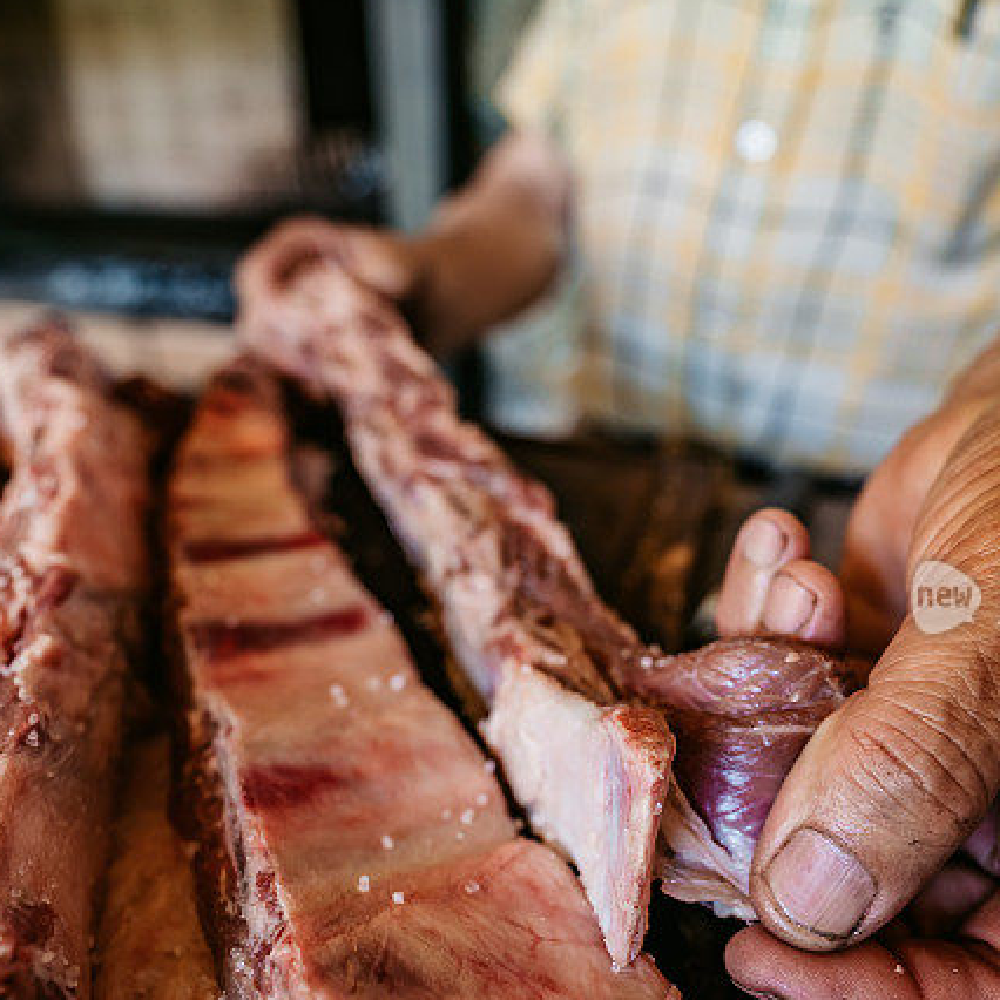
Operator: Estimate depth: the raw meat at pixel [562, 642]. Report lengths in mm.
Robot: 330
